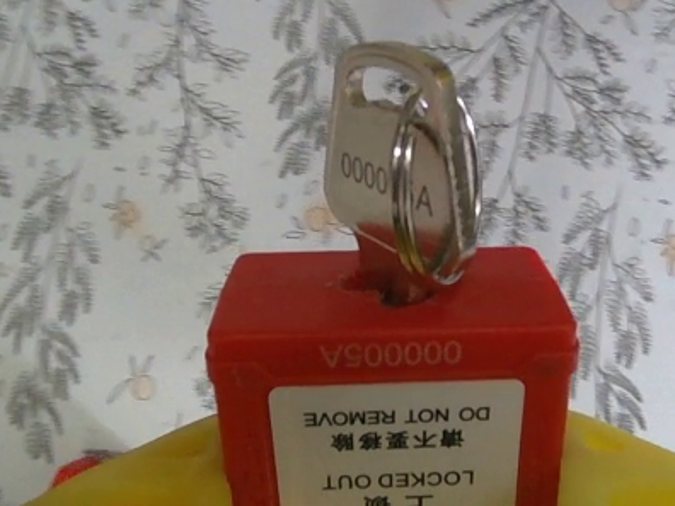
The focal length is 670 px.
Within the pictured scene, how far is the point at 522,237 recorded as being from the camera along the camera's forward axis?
0.235 m

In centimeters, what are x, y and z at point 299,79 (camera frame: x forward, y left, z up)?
(25.1, 1.4, 6.6)

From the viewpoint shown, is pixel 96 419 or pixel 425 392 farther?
pixel 96 419

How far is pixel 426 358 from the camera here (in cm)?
6.7

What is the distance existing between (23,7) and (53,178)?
0.072m

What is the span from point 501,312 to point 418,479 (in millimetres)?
20

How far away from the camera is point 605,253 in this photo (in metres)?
0.231

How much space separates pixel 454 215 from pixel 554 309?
1.5cm

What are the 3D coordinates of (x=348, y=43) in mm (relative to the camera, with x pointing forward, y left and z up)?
(249, -4, 80)

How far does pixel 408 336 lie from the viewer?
0.066 m

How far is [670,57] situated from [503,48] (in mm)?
62

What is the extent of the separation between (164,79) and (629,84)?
176 millimetres

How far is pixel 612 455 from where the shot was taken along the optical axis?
74mm

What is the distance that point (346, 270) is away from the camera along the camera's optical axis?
79mm

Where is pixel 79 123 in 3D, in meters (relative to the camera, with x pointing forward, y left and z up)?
(0.261, 0.099, 0.050)

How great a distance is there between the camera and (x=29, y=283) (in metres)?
0.258

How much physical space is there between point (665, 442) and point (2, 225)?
0.834 feet

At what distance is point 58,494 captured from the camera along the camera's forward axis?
0.240ft

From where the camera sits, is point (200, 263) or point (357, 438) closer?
point (357, 438)

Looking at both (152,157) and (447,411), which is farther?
(152,157)

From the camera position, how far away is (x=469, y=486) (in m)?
0.073
